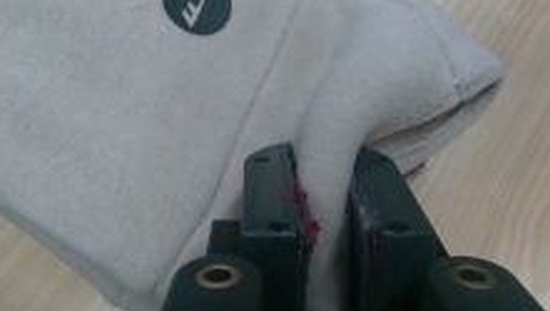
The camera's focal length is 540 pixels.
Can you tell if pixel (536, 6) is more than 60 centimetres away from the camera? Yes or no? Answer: no
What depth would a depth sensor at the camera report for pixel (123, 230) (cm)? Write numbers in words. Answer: twelve centimetres
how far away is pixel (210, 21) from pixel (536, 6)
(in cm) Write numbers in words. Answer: seventeen centimetres
